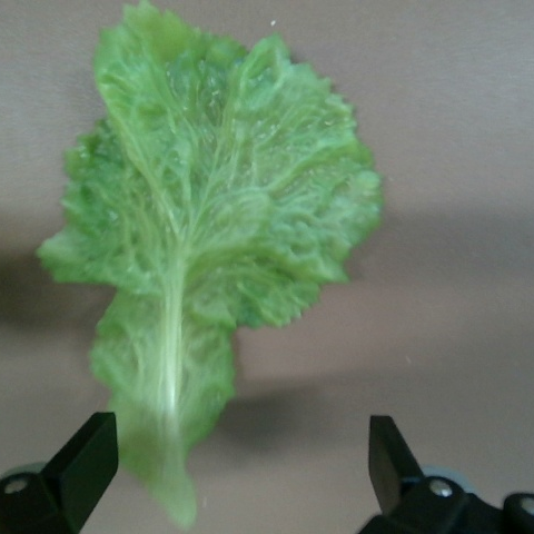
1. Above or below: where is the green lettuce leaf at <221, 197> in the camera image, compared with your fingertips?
above
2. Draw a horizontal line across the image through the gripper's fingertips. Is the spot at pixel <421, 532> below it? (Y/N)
Y
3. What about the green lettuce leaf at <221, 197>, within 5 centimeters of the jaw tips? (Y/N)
N
